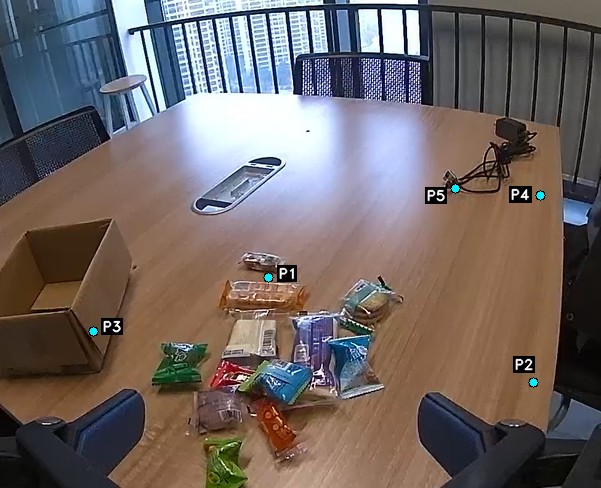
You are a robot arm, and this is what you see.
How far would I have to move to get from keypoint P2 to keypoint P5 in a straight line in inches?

around 17.7 inches

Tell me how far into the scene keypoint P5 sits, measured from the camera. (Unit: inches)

around 31.8 inches

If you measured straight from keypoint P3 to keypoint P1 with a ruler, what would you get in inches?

around 9.9 inches

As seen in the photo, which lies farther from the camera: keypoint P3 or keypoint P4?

keypoint P4

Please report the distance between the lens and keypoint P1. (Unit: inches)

around 24.9 inches

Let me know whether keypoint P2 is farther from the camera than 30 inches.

no

